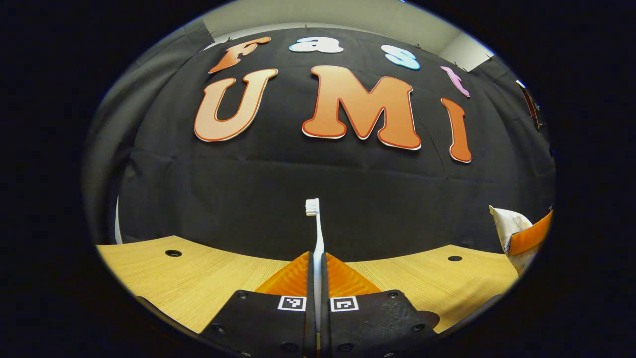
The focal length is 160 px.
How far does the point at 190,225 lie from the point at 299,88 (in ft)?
2.155

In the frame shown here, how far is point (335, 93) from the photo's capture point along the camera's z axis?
439 mm

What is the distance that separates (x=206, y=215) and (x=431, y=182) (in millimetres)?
780

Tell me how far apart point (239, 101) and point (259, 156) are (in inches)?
9.98

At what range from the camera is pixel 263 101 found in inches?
17.17

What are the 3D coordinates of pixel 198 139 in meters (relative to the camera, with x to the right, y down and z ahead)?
(-0.419, -0.172, 0.419)

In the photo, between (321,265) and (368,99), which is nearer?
(321,265)

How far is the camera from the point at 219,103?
0.424 m

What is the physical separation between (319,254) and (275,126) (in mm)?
428

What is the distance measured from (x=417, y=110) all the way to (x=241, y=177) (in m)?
0.670

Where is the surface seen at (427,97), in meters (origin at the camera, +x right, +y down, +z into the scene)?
(0.466, -0.417, 0.463)

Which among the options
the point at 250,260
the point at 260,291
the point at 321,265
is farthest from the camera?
the point at 250,260

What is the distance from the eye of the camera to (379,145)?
458 millimetres

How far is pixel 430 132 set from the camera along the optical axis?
457 mm

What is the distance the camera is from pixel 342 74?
438 mm

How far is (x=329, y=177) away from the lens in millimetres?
451

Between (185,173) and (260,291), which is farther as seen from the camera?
(185,173)

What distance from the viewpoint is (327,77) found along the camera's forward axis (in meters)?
0.437

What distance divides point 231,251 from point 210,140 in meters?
0.418

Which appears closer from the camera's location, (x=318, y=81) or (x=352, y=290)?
(x=352, y=290)

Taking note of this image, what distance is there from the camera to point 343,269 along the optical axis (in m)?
0.100

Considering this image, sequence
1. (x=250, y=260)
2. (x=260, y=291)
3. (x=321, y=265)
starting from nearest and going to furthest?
(x=260, y=291)
(x=321, y=265)
(x=250, y=260)

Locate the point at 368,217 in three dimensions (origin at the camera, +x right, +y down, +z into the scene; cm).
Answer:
(15.5, 11.8, 45.9)
